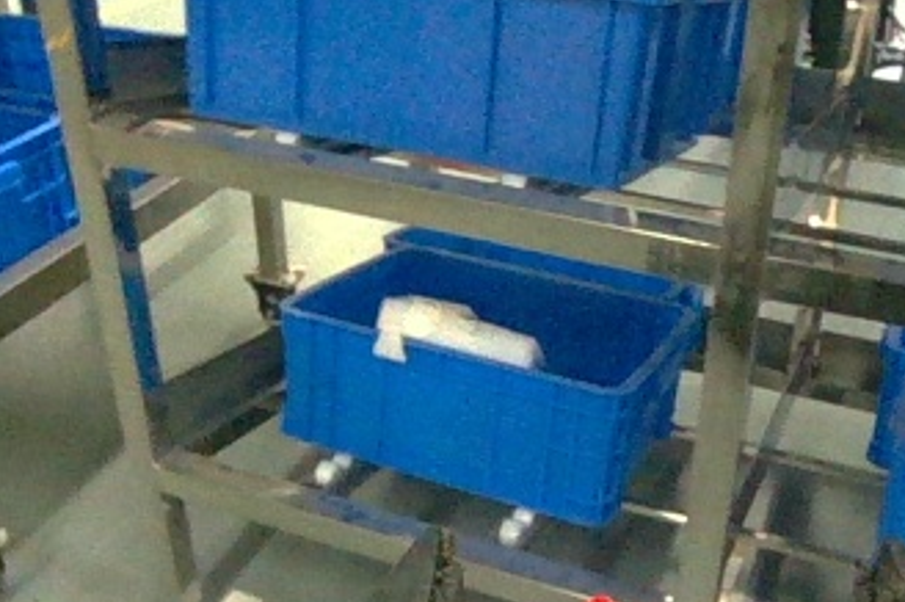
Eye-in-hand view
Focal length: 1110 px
Could you tell me whether the royal-blue crate seen at (x=553, y=443) would fit into a gap 20 centimeters wide? Reply YES or NO.
NO
Which of the blue crate seen at (x=544, y=70) and the royal-blue crate seen at (x=553, y=443) is at the front, depth-wise?
blue crate
Judging from the image, how far is the blue crate seen at (x=544, y=70) from the royal-blue crate seen at (x=553, y=443), in centimeters? Round it.
42
